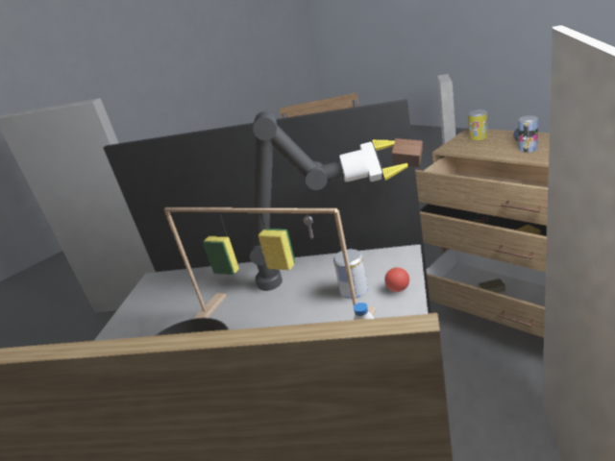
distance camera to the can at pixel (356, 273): 1.22 metres
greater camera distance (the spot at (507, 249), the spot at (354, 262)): the spot at (507, 249)
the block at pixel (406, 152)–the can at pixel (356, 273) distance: 0.33 metres
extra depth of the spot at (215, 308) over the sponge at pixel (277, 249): 0.28 metres
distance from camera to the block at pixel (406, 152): 1.22 metres
